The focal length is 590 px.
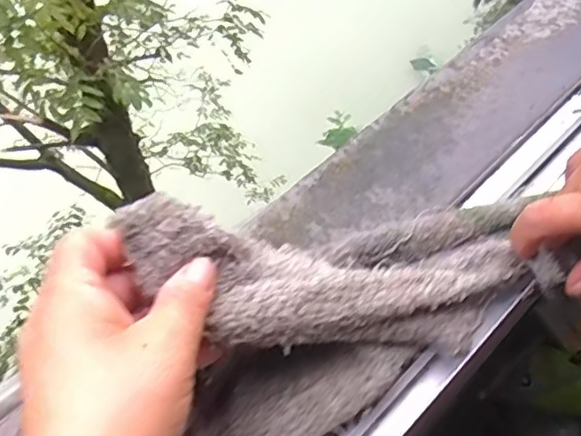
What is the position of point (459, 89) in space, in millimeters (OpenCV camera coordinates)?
(132, -100, 452)

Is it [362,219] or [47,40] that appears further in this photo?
[47,40]

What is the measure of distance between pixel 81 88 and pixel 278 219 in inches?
92.05

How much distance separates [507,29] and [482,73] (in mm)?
61

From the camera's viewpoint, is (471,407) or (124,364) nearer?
(124,364)

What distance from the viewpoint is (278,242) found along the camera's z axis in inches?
15.32

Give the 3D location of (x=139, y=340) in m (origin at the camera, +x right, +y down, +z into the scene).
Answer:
(-0.054, 0.044, 0.216)

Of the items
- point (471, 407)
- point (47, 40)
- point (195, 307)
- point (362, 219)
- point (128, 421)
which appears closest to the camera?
point (128, 421)

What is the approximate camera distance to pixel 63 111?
2.520m

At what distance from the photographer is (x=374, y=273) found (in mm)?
302

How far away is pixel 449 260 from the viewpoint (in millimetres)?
332

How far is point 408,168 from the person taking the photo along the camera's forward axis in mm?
413

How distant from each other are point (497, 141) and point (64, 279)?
0.326 m

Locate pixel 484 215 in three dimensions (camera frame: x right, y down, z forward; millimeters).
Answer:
(116, -1, 345)

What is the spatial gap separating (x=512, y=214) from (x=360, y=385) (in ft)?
0.459

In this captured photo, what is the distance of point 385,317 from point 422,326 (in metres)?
0.026

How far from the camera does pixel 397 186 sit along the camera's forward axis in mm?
408

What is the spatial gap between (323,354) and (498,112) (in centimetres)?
24.6

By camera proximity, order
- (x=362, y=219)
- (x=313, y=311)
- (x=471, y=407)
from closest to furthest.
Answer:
1. (x=313, y=311)
2. (x=362, y=219)
3. (x=471, y=407)

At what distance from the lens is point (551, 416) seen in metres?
1.033

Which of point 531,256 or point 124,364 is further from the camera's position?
point 531,256

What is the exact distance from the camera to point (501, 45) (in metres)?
0.478

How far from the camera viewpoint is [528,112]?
17.39 inches
